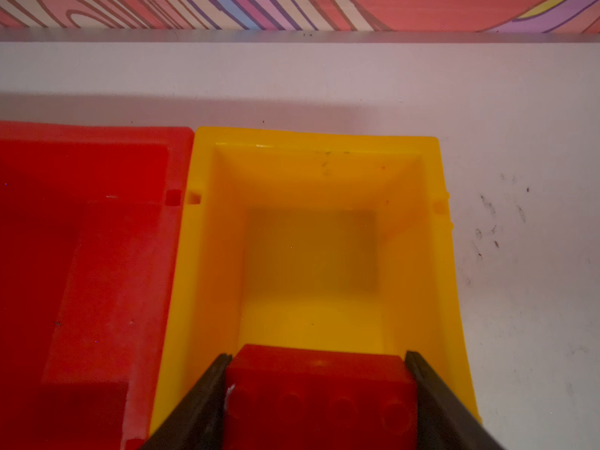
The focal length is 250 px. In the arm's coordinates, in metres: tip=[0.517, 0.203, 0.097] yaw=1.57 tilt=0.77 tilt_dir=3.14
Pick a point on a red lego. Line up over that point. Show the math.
Red lego: pixel (319, 392)
Going straight down, the gripper lands at: (309, 367)
Offset right in the image ≈ 0.002 m
Offset up in the image ≈ -0.002 m
Image right, in the arm's axes = (cos(yaw), sin(yaw)) = (cos(1.57), sin(1.57)) = (0.001, 1.000)
Image up, in the arm's axes = (-sin(yaw), cos(yaw)) = (-1.000, 0.001)
Move = offset right · image right + offset up · image up = 0.002 · (0.001, 1.000) + (-0.002) · (-1.000, 0.001) = (0.002, 0.002) m
Goal = tip + move = (0.517, 0.203) + (0.002, 0.002) = (0.519, 0.205) m
Length of the move = √(0.002² + 0.002²) = 0.003 m
Already lined up (within 0.02 m)? 0.003 < 0.02, so yes
